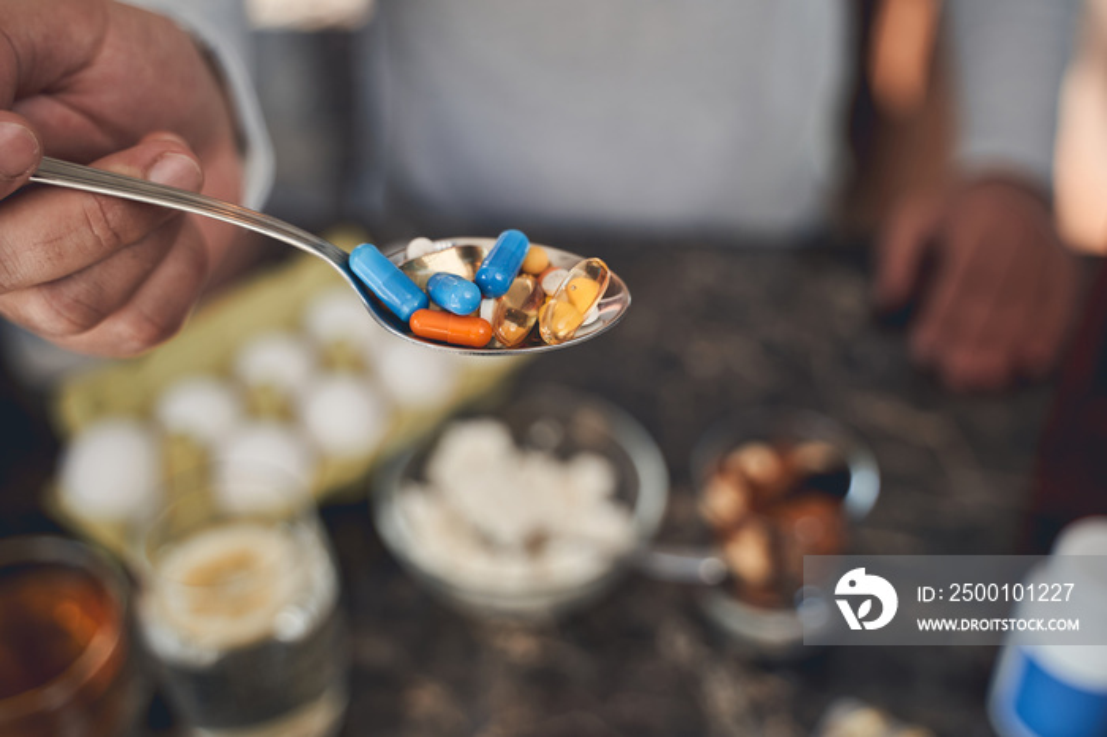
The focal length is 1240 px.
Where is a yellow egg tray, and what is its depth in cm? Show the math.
Location: (219, 356)
Edge pixels: (52, 404), (517, 361)
Span in the image = √((517 - 52)² + (404 - 361)²) = 467 px
Physical span ≈ 21.2 cm
Distance from the camera = focal length · physical span / span in the image = 1240 · 21.2 / 467 = 56.3 cm
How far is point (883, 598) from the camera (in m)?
0.49
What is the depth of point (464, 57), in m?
0.67
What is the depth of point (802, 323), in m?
0.63
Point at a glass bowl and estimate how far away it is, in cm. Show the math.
Location: (533, 560)
Edge pixels: (394, 554), (663, 462)
Span in the image = √((663 - 394)² + (554 - 462)²) = 284 px
Physical span ≈ 11.7 cm
Distance from the camera = focal length · physical span / span in the image = 1240 · 11.7 / 284 = 51.1 cm
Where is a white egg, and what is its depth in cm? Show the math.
Location: (263, 467)
Edge pixels: (212, 486), (312, 448)
Span in the image = √((312 - 212)² + (486 - 448)²) = 107 px
Physical span ≈ 4.5 cm
Distance from the camera = focal length · physical span / span in the image = 1240 · 4.5 / 107 = 52.1 cm
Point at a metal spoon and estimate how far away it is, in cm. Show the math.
Location: (329, 252)
Edge pixels: (40, 166), (614, 323)
Span in the image = √((614 - 40)² + (323 - 166)²) = 595 px
Physical span ≈ 16.3 cm
Distance from the camera = focal length · physical span / span in the image = 1240 · 16.3 / 595 = 34.0 cm
